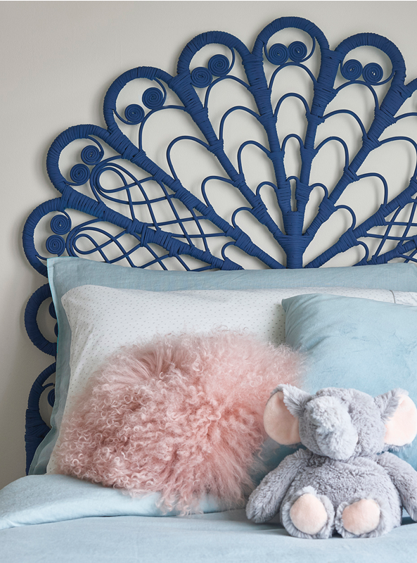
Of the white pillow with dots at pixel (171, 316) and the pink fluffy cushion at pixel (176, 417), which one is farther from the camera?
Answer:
the white pillow with dots
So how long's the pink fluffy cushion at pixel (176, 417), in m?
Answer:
Roughly 0.38 m.
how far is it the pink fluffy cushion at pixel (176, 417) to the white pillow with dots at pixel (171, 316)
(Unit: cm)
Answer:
27 cm
